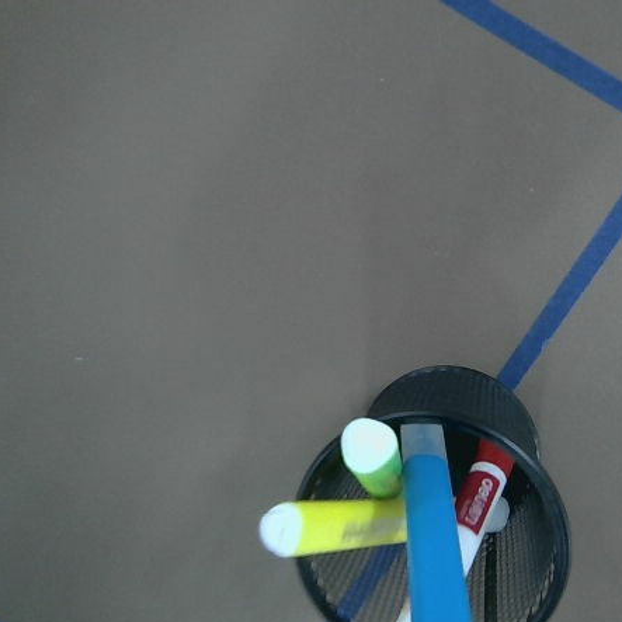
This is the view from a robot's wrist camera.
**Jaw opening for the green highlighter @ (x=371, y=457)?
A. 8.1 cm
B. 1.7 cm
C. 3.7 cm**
B. 1.7 cm

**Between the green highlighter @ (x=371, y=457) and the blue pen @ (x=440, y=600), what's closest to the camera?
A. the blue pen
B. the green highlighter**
A. the blue pen

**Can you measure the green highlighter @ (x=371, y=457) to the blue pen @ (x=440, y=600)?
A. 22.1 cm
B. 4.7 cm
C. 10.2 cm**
B. 4.7 cm

